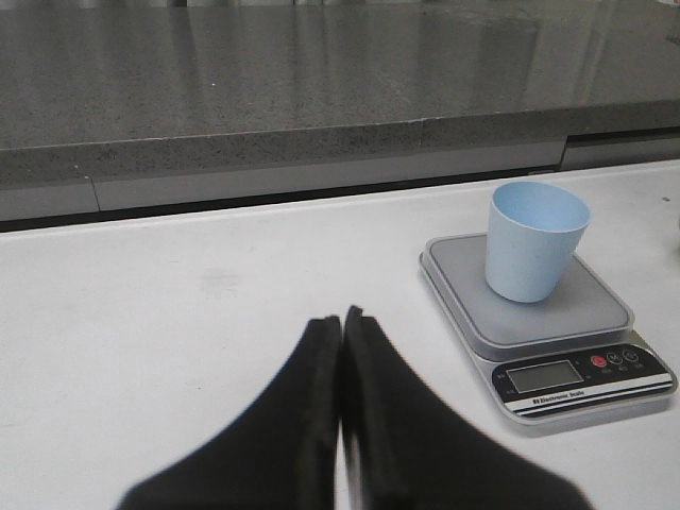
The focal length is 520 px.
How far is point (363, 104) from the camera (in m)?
0.643
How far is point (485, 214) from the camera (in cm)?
62.3
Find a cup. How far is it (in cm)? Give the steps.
Location: (521, 252)
Opposite edges: (517, 301), (547, 184)
Apparent span = √((547 − 517)² + (301 − 184)²) = 121 px
Physical span ≈ 10.2 cm
Distance = focal length × physical span ÷ apparent span = 520 × 10.2 ÷ 121 = 43.8 cm
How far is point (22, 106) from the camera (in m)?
0.608
